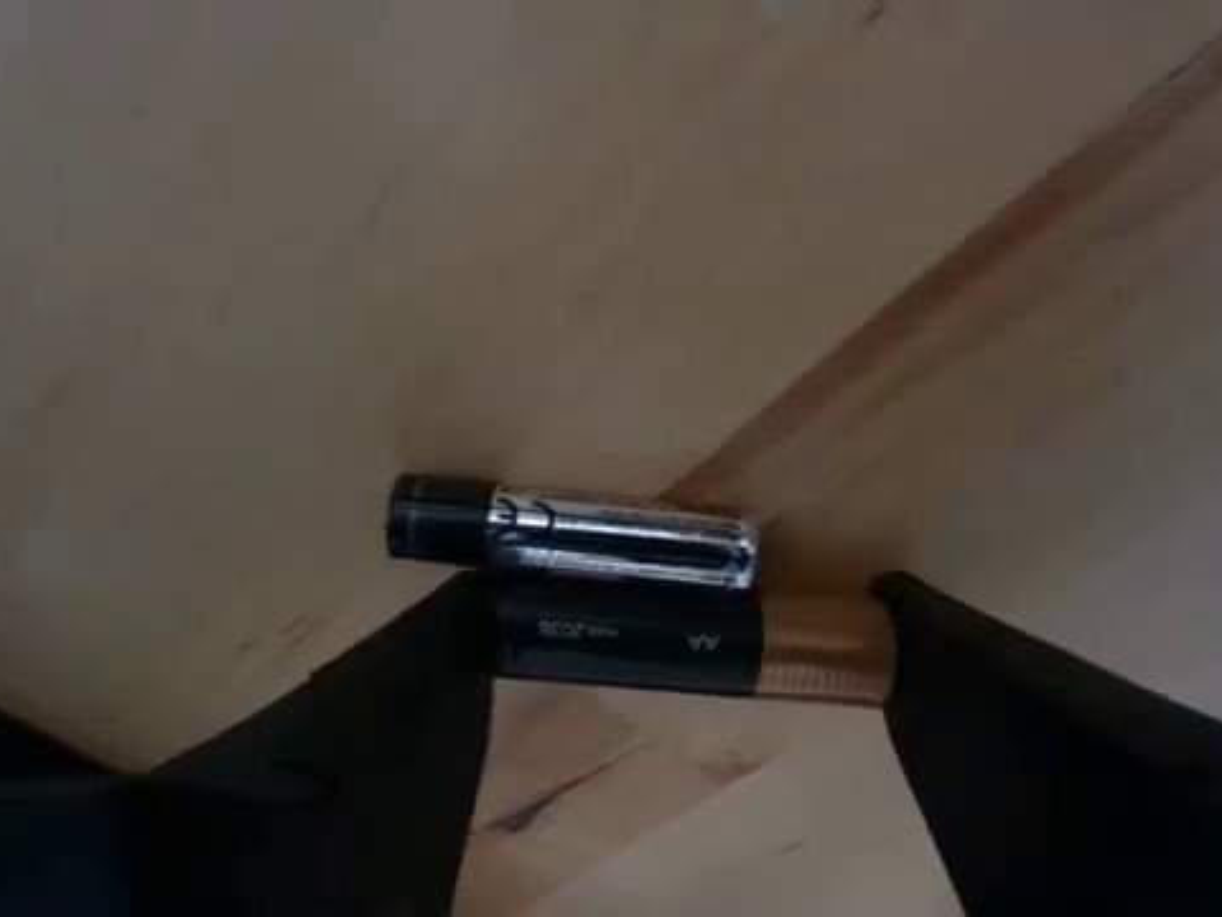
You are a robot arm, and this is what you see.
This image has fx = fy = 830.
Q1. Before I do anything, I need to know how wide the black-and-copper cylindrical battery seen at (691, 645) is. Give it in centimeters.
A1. Around 1.2 centimeters.

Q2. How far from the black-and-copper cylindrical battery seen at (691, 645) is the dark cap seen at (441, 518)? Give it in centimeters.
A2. Around 3.3 centimeters.

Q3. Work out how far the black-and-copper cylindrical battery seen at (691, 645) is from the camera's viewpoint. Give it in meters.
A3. Around 0.096 meters.

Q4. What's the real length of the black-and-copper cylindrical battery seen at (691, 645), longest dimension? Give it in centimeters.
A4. Around 4.7 centimeters.

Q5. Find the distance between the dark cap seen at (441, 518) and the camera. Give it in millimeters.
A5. Around 96 millimeters.

